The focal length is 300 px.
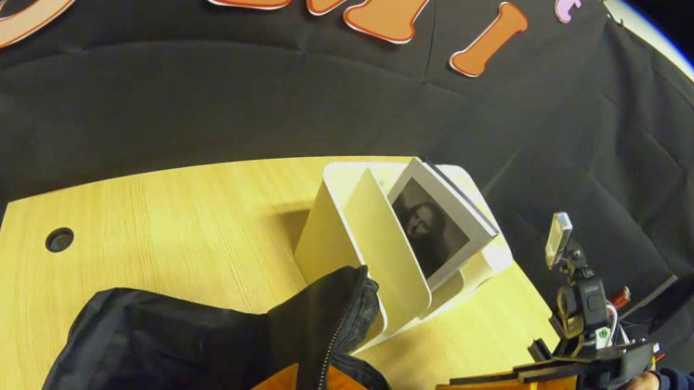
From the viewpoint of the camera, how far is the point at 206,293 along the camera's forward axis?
1.258ft

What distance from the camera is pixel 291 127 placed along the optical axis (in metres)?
0.63

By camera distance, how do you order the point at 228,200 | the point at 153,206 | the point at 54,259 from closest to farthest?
the point at 54,259 < the point at 153,206 < the point at 228,200

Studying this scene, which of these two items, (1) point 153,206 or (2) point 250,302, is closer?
(2) point 250,302

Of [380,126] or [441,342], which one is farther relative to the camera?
[380,126]

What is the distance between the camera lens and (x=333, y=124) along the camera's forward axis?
682mm

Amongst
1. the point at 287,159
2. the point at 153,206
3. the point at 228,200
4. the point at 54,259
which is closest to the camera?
the point at 54,259

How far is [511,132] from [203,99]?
1.12 meters

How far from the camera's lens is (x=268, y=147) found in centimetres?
65.0

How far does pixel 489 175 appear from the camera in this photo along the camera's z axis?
127.9 cm

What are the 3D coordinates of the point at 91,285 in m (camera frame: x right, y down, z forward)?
(-0.384, 0.131, 0.306)

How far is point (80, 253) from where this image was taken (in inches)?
13.24

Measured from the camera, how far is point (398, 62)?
583 millimetres

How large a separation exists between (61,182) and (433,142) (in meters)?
0.99

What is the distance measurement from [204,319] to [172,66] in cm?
42.6

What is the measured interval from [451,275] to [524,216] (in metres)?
0.98

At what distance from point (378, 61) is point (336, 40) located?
12.0cm

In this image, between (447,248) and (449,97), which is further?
(449,97)

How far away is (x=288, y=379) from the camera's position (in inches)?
3.90

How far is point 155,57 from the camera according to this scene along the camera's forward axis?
13.19 inches

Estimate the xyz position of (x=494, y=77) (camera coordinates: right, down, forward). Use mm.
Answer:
(434, -414, 739)

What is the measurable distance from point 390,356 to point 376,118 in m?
0.60

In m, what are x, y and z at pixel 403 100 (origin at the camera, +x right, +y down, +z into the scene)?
(0.142, -0.268, 0.696)
